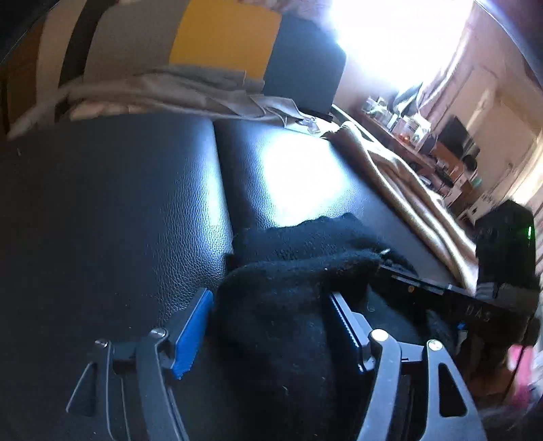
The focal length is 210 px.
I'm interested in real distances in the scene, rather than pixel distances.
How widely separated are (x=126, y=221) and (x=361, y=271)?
0.18m

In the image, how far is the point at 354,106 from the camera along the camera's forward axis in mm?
1135

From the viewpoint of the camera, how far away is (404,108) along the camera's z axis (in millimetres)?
1084

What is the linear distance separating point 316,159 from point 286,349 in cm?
29.0

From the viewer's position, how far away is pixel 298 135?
35.7 centimetres

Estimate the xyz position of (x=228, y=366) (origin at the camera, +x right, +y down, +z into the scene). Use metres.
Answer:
(-0.023, 0.078, 0.104)

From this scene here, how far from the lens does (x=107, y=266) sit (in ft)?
0.37

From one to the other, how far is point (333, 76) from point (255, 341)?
1065 mm

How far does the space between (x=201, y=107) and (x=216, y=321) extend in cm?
57.4

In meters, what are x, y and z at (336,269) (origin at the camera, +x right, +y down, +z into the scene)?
(0.042, 0.022, 0.123)

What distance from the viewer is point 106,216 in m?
0.13

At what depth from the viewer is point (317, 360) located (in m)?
0.09

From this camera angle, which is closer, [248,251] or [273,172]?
[248,251]

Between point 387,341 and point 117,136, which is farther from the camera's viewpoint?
point 117,136

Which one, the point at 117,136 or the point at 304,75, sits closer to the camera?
the point at 117,136

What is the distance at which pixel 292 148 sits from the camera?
1.016 ft

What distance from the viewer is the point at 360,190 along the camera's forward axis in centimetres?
30.6
